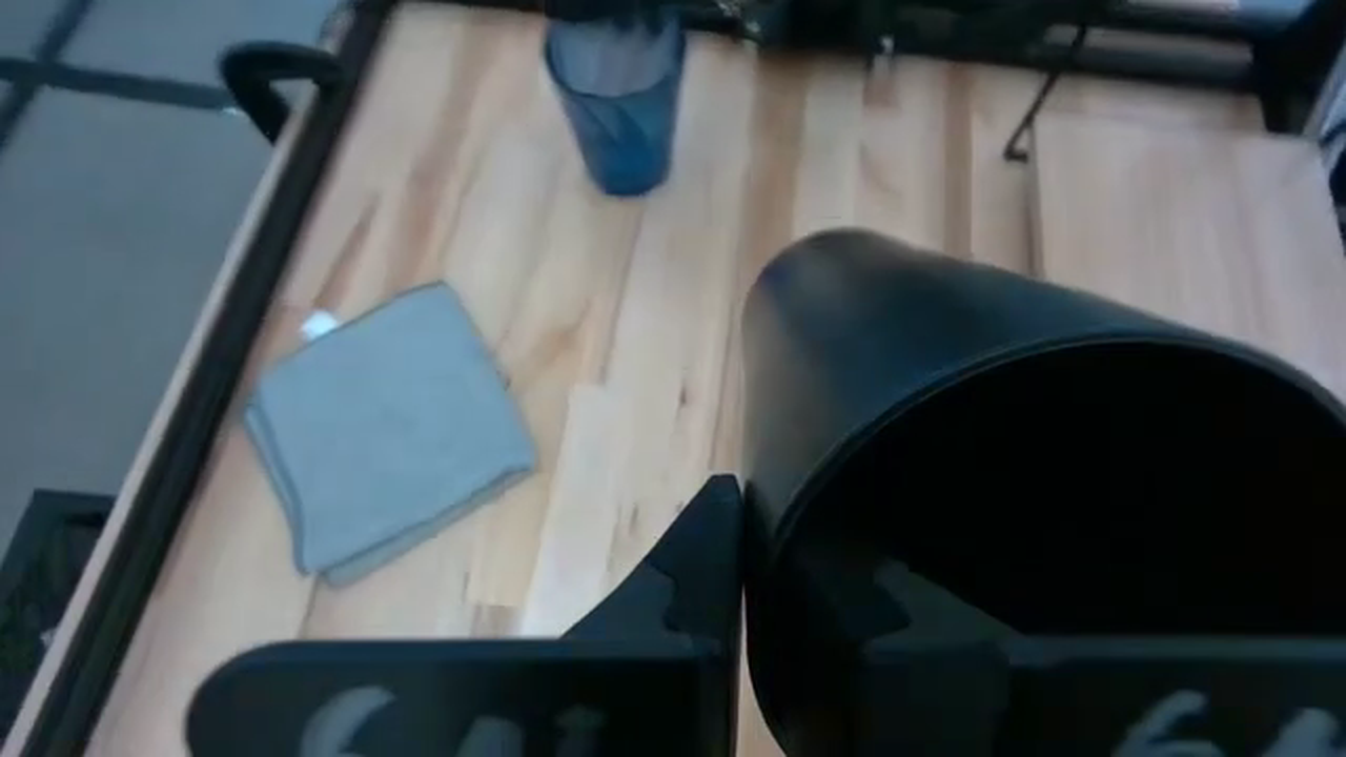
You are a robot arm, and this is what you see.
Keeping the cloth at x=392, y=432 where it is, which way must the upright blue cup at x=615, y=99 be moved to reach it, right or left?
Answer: left
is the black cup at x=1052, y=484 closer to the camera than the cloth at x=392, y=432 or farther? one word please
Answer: closer
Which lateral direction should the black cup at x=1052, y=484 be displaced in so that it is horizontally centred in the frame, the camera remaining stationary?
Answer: left
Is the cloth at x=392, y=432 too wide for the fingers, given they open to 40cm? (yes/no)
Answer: no
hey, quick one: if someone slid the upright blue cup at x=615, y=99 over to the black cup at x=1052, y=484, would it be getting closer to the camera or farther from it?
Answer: closer
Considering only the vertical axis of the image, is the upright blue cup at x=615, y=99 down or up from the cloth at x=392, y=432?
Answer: up
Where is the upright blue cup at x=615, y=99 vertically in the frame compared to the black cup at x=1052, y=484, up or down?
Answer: up
